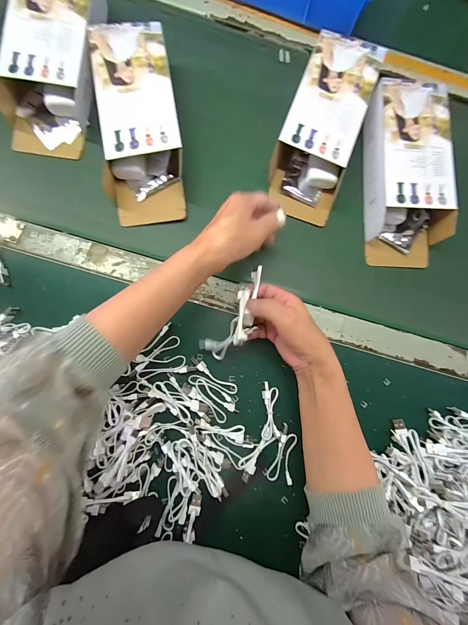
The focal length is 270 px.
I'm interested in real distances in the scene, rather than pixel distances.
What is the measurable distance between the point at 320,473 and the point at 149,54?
0.566 m

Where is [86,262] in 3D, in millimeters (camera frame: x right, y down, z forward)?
(-201, -67, 380)

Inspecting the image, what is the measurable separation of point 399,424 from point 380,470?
0.065 meters

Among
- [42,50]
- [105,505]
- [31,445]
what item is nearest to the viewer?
[31,445]

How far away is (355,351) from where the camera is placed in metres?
0.379

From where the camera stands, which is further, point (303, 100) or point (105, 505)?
point (303, 100)

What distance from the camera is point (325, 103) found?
376 millimetres

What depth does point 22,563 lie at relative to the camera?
0.152 meters

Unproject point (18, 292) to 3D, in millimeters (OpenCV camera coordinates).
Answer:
(-283, -24, 364)

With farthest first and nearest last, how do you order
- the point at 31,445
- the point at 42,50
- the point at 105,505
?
the point at 42,50, the point at 105,505, the point at 31,445

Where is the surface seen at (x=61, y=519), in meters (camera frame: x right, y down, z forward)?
(-0.126, 0.152, 0.197)

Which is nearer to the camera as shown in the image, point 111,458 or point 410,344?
point 111,458

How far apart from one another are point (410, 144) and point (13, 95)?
21.58 inches

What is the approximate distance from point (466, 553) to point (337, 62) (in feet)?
2.097

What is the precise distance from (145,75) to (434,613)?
63.2 centimetres

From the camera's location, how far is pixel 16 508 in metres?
0.166

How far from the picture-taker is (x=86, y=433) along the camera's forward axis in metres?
0.241

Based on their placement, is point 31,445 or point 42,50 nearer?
point 31,445

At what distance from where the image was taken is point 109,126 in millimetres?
357

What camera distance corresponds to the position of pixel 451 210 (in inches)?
14.46

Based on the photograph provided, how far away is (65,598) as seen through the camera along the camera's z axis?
16.0 cm

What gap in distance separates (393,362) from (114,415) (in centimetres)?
37.5

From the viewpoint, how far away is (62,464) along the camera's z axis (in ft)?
0.684
